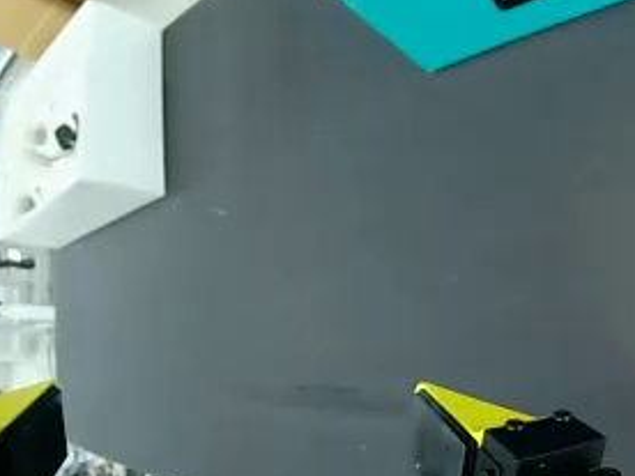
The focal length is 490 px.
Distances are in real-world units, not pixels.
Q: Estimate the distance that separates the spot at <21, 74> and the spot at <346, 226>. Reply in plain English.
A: roughly 4.645 m
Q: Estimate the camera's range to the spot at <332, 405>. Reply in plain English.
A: That's 0.458 m.
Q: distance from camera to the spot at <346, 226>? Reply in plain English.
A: 0.475 m, roughly.
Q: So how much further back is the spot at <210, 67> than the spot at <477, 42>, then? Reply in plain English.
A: I'd say 0.254 m.
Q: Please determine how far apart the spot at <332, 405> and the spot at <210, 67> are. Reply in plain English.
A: approx 0.470 m
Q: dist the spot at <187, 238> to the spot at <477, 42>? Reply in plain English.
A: I'd say 0.426 m.
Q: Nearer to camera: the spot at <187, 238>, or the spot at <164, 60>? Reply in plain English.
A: Looks like the spot at <187, 238>.
